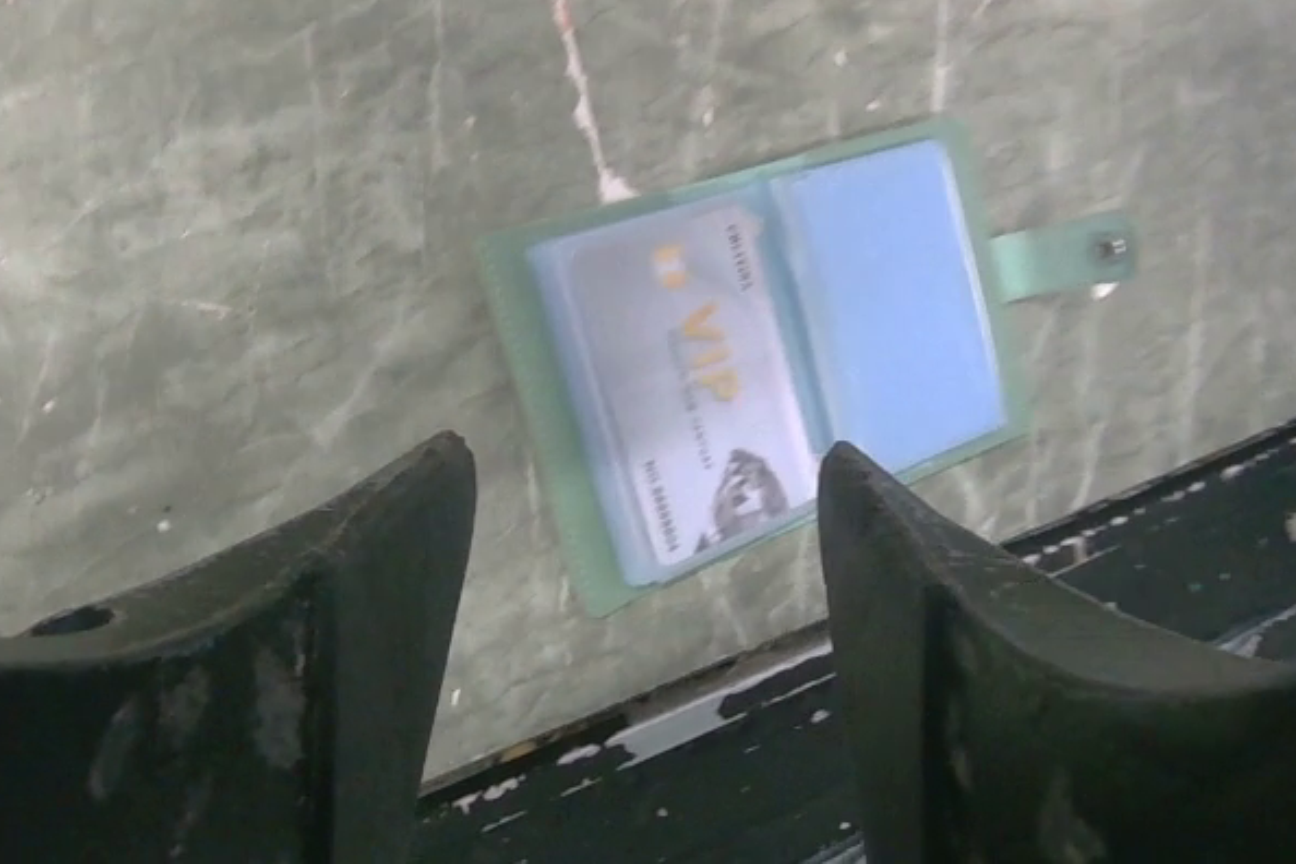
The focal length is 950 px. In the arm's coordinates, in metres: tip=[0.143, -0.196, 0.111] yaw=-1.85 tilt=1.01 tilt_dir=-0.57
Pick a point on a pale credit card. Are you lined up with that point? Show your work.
Pale credit card: at (668, 286)
Spot straight below the gripper: (489, 433)
Error right in the image: about 0.043 m
Error up in the image: about 0.038 m
Image right, in the arm's axes = (cos(yaw), sin(yaw)) = (cos(-1.85), sin(-1.85)) = (-0.276, -0.961)
Image up, in the arm's axes = (-sin(yaw), cos(yaw)) = (0.961, -0.276)
Move = error right * image right + error up * image up = 0.043 * (-0.276, -0.961) + 0.038 * (0.961, -0.276) = (0.025, -0.052) m
Target = tip + move = (0.143, -0.196) + (0.025, -0.052) = (0.168, -0.248) m
Distance to move = sqrt(0.025^2 + (-0.052)^2) = 0.058 m
Lined up (within 0.02 m)? 0.058 >= 0.02, so no
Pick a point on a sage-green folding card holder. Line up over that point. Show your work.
Sage-green folding card holder: at (751, 317)
Spot straight below the gripper: (489, 433)
Error right in the image: about 0.069 m
Error up in the image: about 0.032 m
Image right, in the arm's axes = (cos(yaw), sin(yaw)) = (cos(-1.85), sin(-1.85)) = (-0.276, -0.961)
Image up, in the arm's axes = (-sin(yaw), cos(yaw)) = (0.961, -0.276)
Move = error right * image right + error up * image up = 0.069 * (-0.276, -0.961) + 0.032 * (0.961, -0.276) = (0.012, -0.075) m
Target = tip + move = (0.143, -0.196) + (0.012, -0.075) = (0.155, -0.271) m
Distance to move = sqrt(0.012^2 + (-0.075)^2) = 0.076 m
Lined up already (within 0.02 m)? 0.076 >= 0.02, so no
